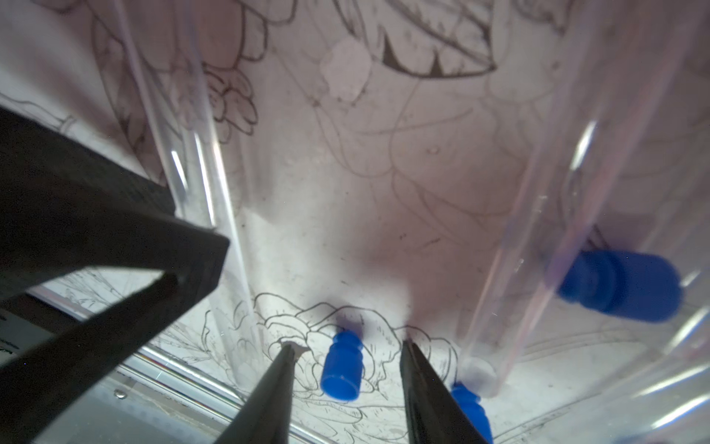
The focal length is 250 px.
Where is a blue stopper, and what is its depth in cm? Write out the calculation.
Location: (341, 376)
Edges: (325, 361), (362, 369)
Apparent span = sqrt((362 - 325)^2 + (369 - 361)^2) = 38 px
Real span ≈ 1.4 cm
Distance = focal length * real span / apparent span = 250 * 1.4 / 38 = 9.2 cm
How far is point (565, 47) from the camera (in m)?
0.048
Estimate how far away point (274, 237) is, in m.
0.087
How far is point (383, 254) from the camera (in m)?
0.081
